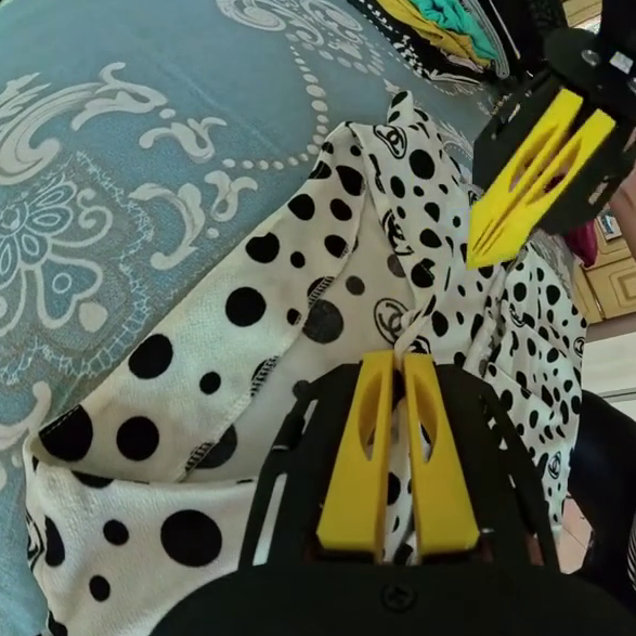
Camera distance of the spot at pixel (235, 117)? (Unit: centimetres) ~25.4 centimetres.
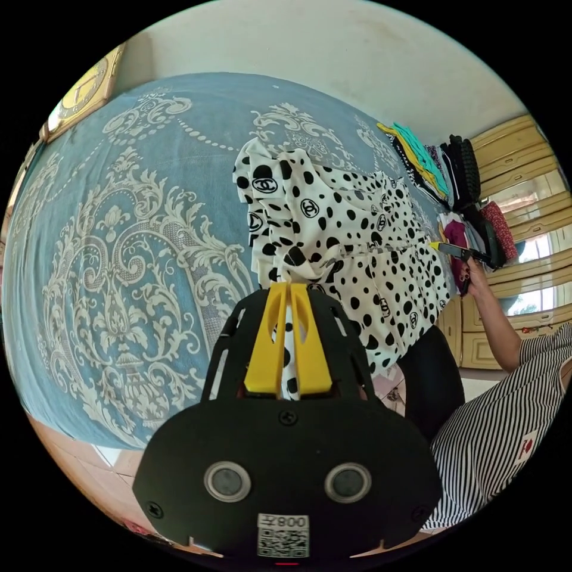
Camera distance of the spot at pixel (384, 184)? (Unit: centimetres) ~45.0 centimetres.
